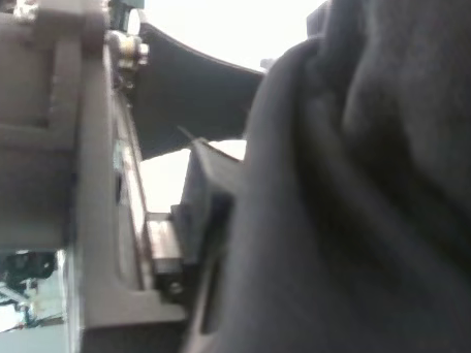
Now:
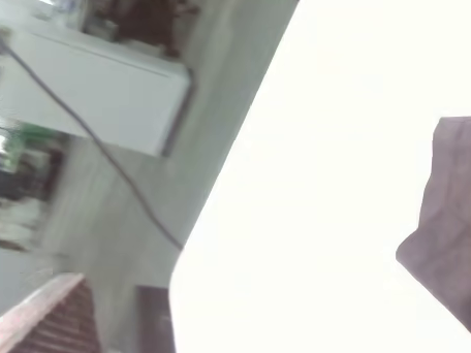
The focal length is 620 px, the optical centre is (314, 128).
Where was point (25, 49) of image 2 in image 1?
out of view
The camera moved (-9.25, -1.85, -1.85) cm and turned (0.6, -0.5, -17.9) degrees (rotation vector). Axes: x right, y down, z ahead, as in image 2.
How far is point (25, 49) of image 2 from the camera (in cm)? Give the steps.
Match in image 1: out of view, so can't triangulate
Depth by eye ≈ 263.2 cm
